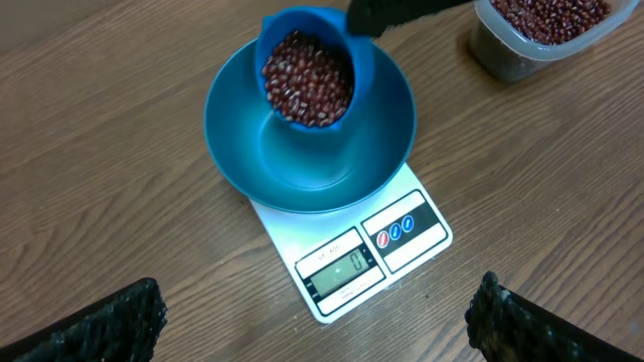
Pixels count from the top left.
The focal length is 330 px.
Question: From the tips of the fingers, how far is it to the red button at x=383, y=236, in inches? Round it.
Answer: 9 in.

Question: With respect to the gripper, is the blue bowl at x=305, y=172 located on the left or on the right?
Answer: Left.

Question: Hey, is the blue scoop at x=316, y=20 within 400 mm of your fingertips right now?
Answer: Yes.

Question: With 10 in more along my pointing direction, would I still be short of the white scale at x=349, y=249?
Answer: No.

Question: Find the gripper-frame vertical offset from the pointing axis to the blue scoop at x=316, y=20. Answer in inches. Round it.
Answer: 3 in up.

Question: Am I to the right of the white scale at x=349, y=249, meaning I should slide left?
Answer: No.

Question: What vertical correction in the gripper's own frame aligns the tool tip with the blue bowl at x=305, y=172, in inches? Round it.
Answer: 2 in down.

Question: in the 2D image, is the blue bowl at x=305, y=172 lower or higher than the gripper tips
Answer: Higher.

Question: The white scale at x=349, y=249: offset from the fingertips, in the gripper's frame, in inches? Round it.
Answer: 1 in to the right / 5 in down / 7 in forward.

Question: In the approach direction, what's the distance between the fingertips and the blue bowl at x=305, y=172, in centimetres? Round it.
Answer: 22 cm.

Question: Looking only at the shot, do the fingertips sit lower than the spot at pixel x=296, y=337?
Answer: No.

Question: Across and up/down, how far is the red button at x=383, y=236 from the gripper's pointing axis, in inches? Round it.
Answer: 2 in to the right / 4 in down.

